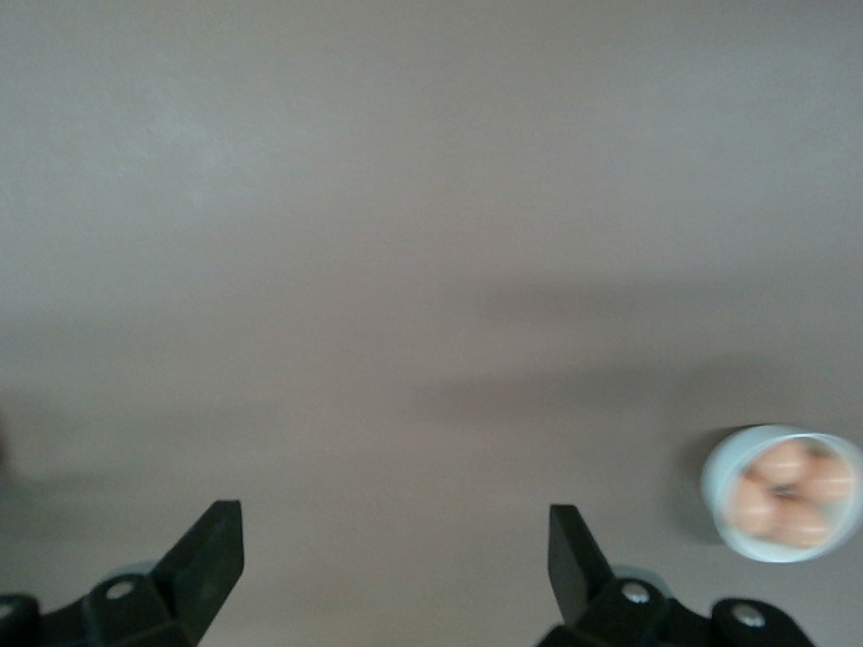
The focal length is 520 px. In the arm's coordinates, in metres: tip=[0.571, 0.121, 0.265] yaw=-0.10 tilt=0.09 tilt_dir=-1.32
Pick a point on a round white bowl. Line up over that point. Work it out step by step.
Round white bowl: at (785, 492)
Going straight down, the gripper lands at: (408, 333)
Gap right in the picture ≈ 0.315 m
Gap up in the picture ≈ -0.136 m
Picture right, in the arm's axes = (cos(yaw), sin(yaw)) = (cos(-0.10), sin(-0.10)) = (0.995, -0.100)
Picture up, in the arm's axes = (-sin(yaw), cos(yaw)) = (0.100, 0.995)
Move = gap right × picture right + gap up × picture up = 0.315 × (0.995, -0.100) + (-0.136) × (0.100, 0.995) = (0.300, -0.167) m
Goal = tip + move = (0.571, 0.121) + (0.300, -0.167) = (0.871, -0.046) m
Distance to move = √(0.300² + (-0.167)²) = 0.343 m
Lined up before moving (within 0.02 m)? 0.343 ≥ 0.02, so no
